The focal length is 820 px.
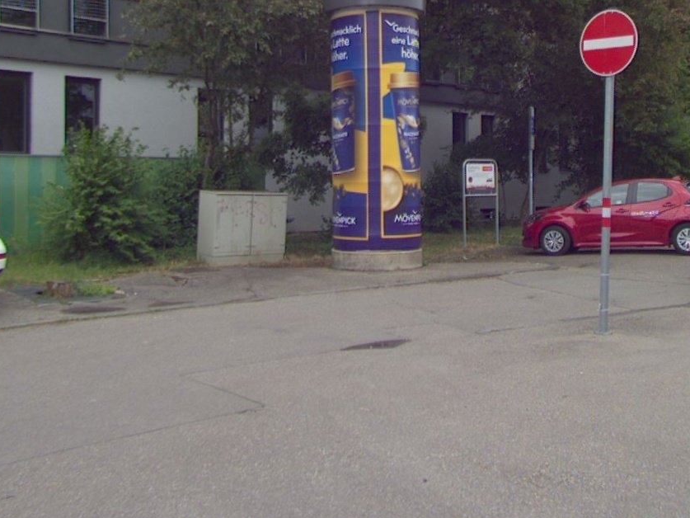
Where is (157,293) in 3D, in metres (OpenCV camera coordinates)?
(-2.41, 0.40, 10.68)

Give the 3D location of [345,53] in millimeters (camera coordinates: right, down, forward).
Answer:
(16, -3032, 12305)

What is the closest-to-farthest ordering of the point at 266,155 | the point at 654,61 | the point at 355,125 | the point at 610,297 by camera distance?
the point at 610,297, the point at 355,125, the point at 266,155, the point at 654,61

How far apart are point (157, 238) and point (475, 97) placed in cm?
1102

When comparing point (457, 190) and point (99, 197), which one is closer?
point (99, 197)

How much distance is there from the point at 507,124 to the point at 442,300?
51.4ft

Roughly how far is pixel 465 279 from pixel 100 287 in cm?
489

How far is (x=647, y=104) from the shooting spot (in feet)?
64.1

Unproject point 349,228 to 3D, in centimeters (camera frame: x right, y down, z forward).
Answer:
(8, -45, 1254)

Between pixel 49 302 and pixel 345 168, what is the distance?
4765 mm

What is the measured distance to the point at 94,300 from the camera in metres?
10.1

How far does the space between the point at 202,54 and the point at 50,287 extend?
12.7 feet

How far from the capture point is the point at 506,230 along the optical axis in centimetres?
2100

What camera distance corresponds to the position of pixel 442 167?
68.4 feet

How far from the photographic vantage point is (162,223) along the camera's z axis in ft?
44.9

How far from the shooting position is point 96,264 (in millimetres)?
12584

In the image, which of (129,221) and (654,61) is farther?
(654,61)

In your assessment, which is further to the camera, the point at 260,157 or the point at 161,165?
the point at 260,157

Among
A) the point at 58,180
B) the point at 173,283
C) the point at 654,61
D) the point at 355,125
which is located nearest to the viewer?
the point at 173,283

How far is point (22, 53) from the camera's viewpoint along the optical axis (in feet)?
53.8

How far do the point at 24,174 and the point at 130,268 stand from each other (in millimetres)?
3236

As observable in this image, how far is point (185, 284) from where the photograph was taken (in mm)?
11143

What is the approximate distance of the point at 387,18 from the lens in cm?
1208
